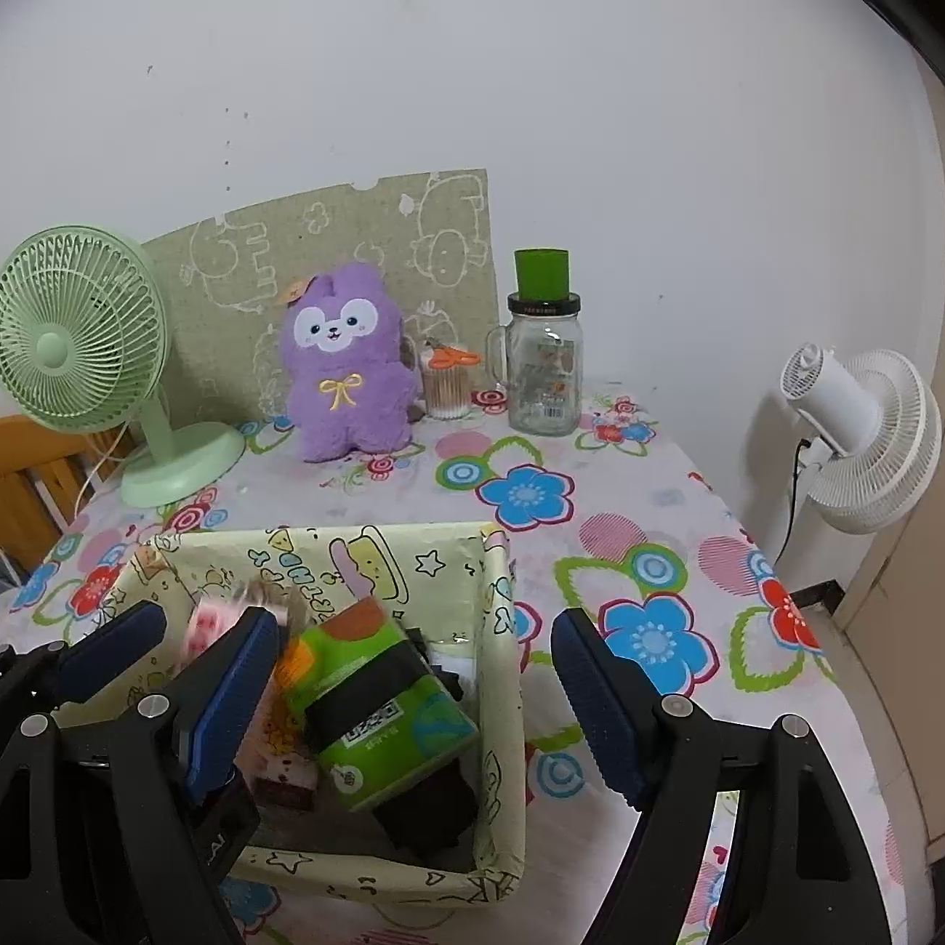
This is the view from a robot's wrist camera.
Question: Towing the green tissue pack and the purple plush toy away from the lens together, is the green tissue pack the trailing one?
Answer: yes

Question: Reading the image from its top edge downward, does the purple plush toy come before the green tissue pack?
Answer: yes

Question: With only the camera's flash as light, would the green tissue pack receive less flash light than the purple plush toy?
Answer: no

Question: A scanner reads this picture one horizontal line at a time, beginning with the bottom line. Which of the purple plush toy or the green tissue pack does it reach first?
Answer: the green tissue pack

